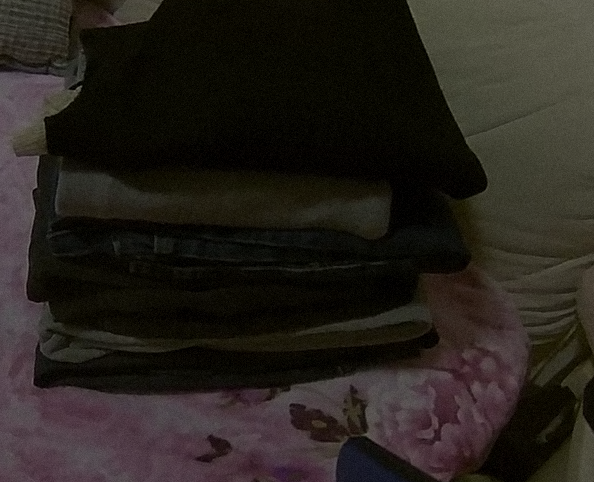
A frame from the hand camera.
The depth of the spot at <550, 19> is 0.577 m.
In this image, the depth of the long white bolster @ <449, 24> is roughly 0.604 m.
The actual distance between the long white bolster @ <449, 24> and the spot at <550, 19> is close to 0.104 m.
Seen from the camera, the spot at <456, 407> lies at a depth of 0.549 m.
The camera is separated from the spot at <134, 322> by 0.462 m.
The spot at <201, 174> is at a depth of 0.407 m.
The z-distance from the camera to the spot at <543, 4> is 0.584 m.
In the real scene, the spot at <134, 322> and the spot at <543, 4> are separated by 0.490 m, point to point.
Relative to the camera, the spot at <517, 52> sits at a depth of 0.581 m.
